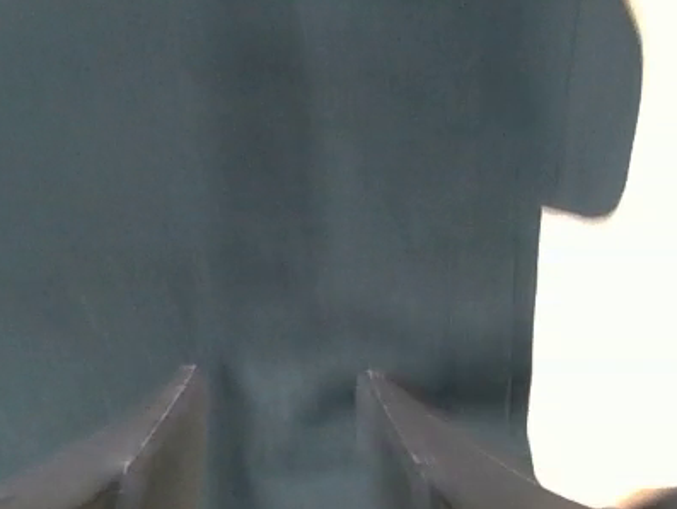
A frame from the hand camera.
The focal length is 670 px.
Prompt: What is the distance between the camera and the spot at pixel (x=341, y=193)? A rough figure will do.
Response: Roughly 223mm.

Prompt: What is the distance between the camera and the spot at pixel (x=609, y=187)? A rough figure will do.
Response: Roughly 220mm.

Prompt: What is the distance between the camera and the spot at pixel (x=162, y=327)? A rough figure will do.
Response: Roughly 238mm.

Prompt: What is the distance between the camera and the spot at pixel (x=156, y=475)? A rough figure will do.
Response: Roughly 100mm.

